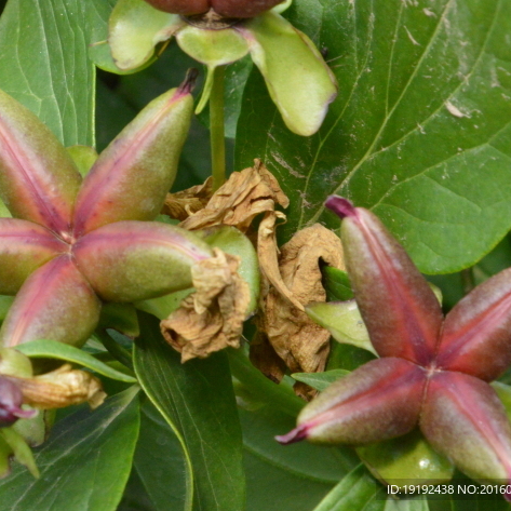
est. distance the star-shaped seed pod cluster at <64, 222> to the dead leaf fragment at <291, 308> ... 4.4 cm.
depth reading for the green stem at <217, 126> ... 25.4 cm.
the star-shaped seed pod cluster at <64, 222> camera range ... 23.4 cm.
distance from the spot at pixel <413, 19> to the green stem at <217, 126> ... 3.9 cm.
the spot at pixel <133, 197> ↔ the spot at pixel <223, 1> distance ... 3.4 cm.
